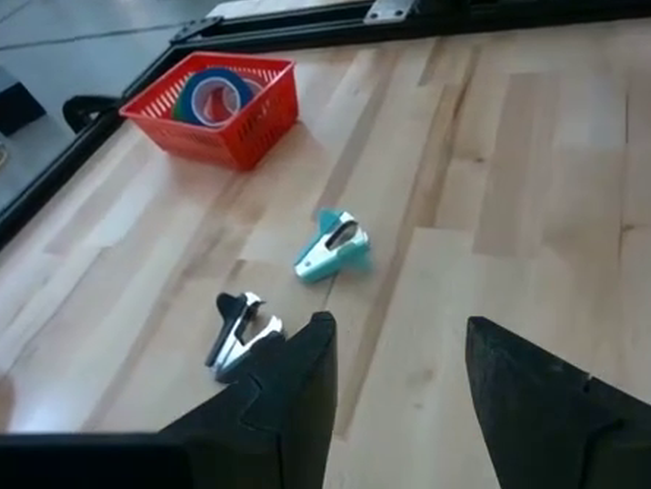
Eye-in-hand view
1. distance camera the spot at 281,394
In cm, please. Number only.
6.9
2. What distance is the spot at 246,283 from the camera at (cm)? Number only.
35.3
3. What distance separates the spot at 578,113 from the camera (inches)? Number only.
14.5
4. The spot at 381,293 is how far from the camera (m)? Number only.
0.311
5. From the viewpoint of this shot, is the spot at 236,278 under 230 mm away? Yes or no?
No
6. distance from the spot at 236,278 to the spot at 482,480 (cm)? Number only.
21.6
